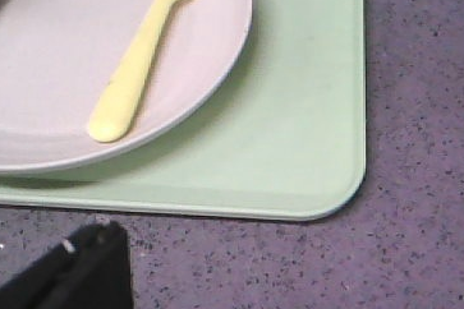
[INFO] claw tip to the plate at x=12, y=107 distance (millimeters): 284
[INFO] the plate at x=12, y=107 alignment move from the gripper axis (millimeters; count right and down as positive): [-167, 58]
